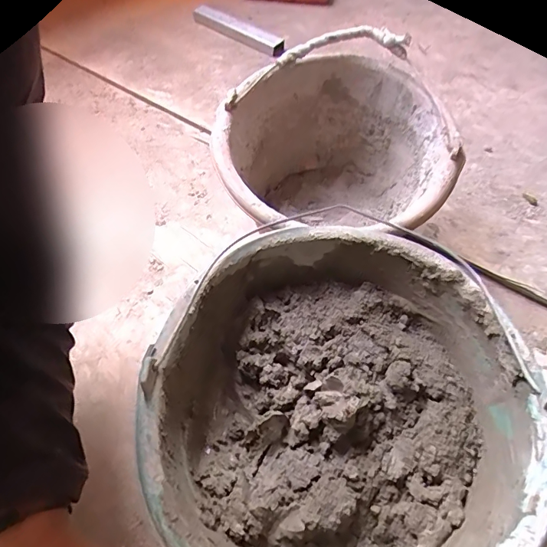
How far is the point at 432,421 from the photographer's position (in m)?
0.319

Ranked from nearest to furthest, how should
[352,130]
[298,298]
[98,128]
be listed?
[298,298]
[352,130]
[98,128]

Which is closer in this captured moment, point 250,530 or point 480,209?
point 250,530

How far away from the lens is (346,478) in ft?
0.972

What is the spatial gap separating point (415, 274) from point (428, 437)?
0.412 ft

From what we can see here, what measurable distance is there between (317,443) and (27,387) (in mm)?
202

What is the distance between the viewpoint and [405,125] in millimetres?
495

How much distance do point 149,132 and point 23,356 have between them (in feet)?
1.672

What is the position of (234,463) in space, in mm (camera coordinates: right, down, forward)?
(-30, 145, 328)

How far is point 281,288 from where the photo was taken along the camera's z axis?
375 mm

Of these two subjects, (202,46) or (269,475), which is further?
(202,46)

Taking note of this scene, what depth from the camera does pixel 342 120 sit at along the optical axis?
533mm

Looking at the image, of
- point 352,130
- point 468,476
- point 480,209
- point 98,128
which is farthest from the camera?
point 98,128

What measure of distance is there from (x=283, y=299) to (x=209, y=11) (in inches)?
30.93

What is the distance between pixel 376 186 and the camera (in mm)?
560

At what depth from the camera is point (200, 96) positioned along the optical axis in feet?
2.453

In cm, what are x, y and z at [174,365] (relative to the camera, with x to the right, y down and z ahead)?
(-7.0, 6.4, 30.1)

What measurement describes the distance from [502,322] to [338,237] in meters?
0.137

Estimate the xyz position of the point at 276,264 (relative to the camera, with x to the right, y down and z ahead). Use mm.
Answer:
(2, -7, 362)

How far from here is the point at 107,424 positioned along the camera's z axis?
0.439 meters

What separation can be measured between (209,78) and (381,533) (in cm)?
74.8

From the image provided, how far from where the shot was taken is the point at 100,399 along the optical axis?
0.460 meters

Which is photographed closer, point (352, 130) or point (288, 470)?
point (288, 470)
